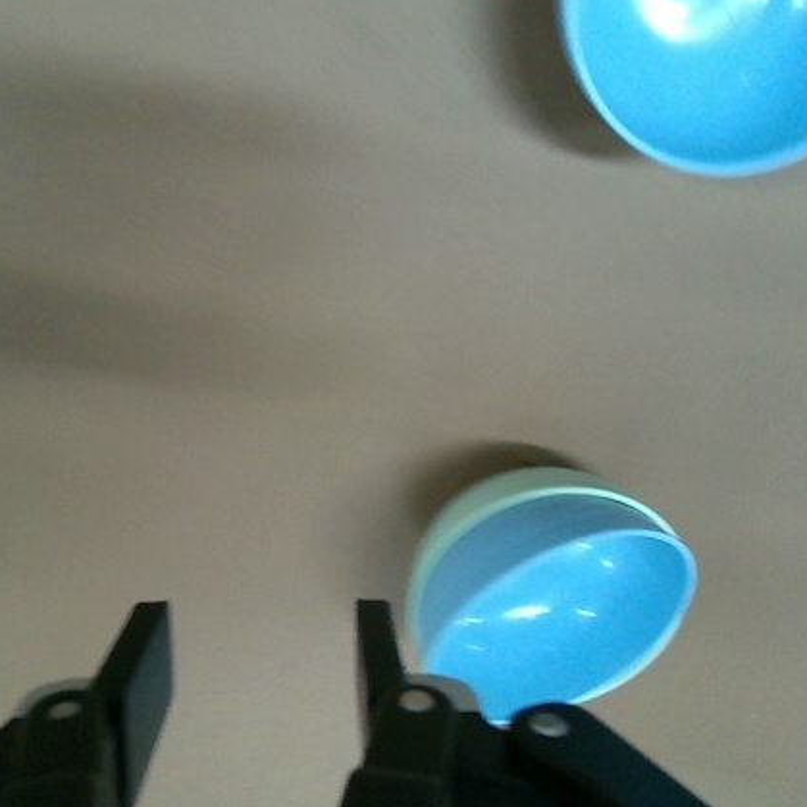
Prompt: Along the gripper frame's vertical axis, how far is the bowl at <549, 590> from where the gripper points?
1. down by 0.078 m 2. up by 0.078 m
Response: 1

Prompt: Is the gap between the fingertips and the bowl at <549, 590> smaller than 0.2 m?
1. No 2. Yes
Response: 1

